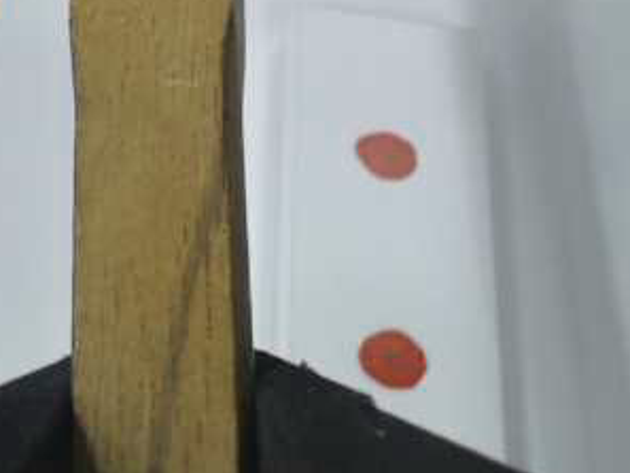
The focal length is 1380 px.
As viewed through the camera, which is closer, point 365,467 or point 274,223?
point 365,467

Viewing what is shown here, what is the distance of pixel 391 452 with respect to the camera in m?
0.104

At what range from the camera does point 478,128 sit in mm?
390

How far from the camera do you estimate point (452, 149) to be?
0.383 metres

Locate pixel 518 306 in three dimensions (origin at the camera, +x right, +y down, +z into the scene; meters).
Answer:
(0.055, 0.019, 0.379)

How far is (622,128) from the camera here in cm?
41.8

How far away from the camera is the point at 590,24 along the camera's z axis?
43.7 cm

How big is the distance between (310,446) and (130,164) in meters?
0.042

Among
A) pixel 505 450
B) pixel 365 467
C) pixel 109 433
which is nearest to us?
pixel 365 467

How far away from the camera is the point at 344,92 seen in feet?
1.264

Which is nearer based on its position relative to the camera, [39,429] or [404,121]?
[39,429]

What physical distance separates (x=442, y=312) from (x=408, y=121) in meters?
0.058

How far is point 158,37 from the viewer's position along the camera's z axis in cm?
13.9

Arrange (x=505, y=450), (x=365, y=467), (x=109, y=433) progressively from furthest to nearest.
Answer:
1. (x=505, y=450)
2. (x=109, y=433)
3. (x=365, y=467)

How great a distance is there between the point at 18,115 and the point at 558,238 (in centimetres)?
15.4

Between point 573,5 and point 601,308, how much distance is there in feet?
0.349

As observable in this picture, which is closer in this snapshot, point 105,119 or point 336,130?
point 105,119

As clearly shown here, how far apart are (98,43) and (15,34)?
0.261m

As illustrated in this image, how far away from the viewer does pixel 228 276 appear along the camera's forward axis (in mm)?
130

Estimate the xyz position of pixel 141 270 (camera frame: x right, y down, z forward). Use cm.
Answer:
(-1.7, 0.3, 13.1)

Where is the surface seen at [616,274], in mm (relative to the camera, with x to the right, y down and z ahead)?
(83, 11, 391)

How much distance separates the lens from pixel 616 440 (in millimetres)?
364
